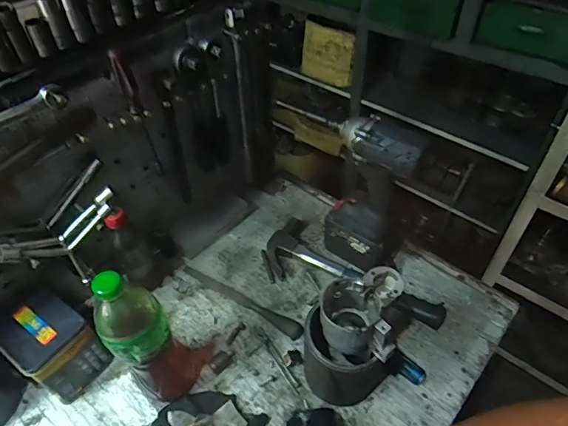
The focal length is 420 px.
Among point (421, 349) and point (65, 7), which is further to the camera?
point (421, 349)

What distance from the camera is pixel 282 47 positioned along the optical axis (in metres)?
1.779

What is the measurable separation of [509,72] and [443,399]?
0.941 metres

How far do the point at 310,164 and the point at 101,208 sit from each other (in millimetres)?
1496

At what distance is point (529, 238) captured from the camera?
4.079 ft

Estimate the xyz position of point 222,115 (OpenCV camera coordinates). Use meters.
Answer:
(-0.110, -0.176, 0.763)

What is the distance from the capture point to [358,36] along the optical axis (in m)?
1.424

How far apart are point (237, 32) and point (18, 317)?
1.752 feet

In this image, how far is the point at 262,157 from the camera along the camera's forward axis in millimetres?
924

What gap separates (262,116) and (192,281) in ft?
1.175

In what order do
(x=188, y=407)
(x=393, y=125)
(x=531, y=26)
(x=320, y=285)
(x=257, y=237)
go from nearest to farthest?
1. (x=188, y=407)
2. (x=320, y=285)
3. (x=257, y=237)
4. (x=531, y=26)
5. (x=393, y=125)

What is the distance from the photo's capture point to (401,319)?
28.01 inches

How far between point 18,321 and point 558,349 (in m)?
1.548

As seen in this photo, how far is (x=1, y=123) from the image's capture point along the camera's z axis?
0.486 m

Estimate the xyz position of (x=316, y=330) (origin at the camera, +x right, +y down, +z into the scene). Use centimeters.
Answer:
(4.2, 15.4, 55.3)

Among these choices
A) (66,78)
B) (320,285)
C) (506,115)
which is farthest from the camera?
(506,115)

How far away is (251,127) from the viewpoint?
835 millimetres

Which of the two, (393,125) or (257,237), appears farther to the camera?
(393,125)

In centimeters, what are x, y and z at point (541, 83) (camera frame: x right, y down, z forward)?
(71.5, -36.1, 117.5)

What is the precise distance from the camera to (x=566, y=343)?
1390 mm

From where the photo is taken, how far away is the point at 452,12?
1159 millimetres

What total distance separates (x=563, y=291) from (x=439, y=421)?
808 millimetres
